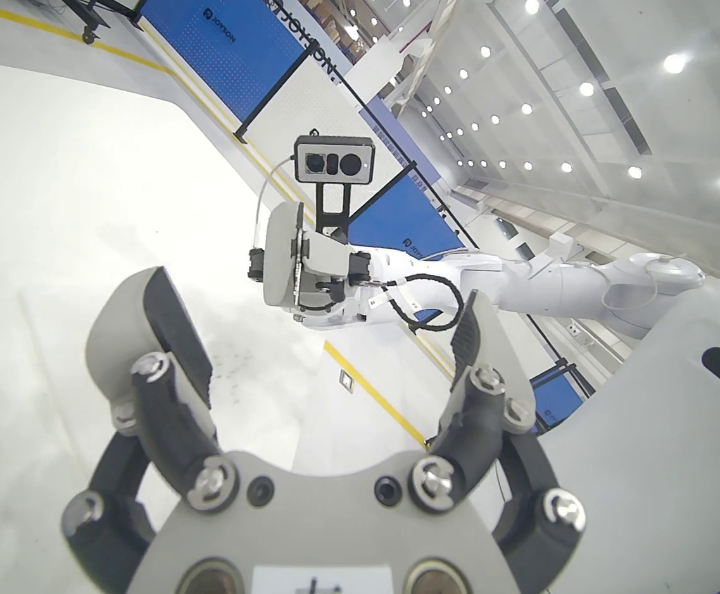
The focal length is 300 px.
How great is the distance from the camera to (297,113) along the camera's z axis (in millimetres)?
2922

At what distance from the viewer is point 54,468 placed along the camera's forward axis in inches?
6.90

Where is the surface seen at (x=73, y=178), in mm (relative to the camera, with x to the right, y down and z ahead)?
(-328, -136, 299)

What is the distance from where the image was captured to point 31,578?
138 millimetres

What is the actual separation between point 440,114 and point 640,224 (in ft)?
15.078

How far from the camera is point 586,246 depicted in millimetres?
6240

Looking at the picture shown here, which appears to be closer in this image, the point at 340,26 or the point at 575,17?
the point at 575,17

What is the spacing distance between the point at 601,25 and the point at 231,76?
4.602 meters

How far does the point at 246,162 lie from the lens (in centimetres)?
288.3

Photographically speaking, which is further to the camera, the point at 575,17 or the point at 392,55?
the point at 392,55

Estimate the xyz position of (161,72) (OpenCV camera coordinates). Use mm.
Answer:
(-1813, -2056, 2422)

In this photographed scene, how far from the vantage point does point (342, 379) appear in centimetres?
202.6

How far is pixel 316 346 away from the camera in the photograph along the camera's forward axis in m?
0.557

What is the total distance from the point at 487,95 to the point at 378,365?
21.588 ft

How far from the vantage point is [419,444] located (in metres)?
2.425

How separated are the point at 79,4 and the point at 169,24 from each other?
1.233m

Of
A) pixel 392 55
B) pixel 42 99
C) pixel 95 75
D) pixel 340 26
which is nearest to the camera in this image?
pixel 42 99

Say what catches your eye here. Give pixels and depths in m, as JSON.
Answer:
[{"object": "blue panels", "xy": [222, 44], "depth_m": 2.631}]
